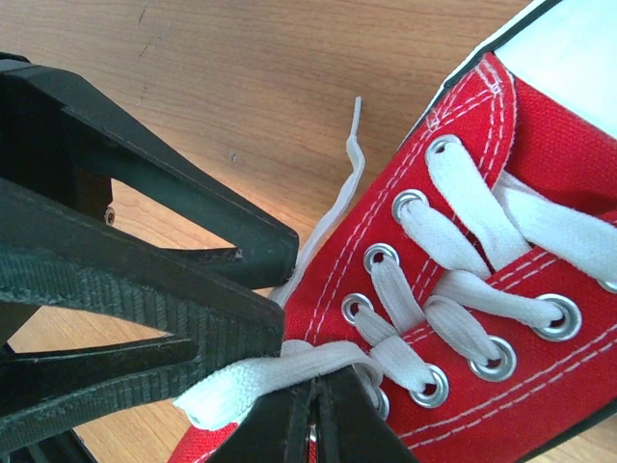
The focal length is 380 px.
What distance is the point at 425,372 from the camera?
3.48 inches

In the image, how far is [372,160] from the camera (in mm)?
153

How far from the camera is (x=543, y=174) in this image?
88 millimetres

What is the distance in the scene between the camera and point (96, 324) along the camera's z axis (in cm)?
24.0

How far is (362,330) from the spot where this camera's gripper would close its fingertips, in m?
0.017

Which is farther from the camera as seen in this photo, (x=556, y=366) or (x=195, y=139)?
(x=195, y=139)

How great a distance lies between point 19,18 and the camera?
332 millimetres

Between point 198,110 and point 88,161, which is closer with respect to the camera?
point 88,161

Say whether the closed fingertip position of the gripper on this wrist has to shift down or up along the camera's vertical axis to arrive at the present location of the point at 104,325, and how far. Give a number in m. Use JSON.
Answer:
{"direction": "down", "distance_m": 0.026}

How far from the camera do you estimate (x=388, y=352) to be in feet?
0.311

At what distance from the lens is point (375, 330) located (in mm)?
100

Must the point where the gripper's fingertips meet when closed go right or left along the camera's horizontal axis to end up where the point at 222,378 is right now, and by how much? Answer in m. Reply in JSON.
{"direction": "left", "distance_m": 0.017}

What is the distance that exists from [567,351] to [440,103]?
0.068 metres

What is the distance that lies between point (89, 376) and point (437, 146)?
3.76 inches

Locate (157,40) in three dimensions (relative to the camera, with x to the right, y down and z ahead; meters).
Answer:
(-0.094, -0.118, 0.231)

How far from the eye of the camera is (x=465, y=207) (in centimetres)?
9.0

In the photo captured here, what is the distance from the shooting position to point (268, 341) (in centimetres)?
7.0

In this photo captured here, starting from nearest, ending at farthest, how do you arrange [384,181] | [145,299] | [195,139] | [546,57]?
[145,299] → [546,57] → [384,181] → [195,139]

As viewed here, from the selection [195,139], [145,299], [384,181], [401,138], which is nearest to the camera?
[145,299]

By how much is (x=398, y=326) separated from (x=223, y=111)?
15.0 cm

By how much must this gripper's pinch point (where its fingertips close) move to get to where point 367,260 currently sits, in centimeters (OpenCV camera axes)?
(1.5, -2.6, 0.7)

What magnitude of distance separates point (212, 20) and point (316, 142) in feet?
0.340

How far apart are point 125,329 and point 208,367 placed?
0.597 feet

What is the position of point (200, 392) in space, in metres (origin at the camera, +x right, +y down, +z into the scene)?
(-0.021, 0.031, 0.071)

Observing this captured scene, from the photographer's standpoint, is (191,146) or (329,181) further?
(191,146)

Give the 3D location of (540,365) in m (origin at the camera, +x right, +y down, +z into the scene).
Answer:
(0.050, 0.029, 0.081)

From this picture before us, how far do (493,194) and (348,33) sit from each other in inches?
4.37
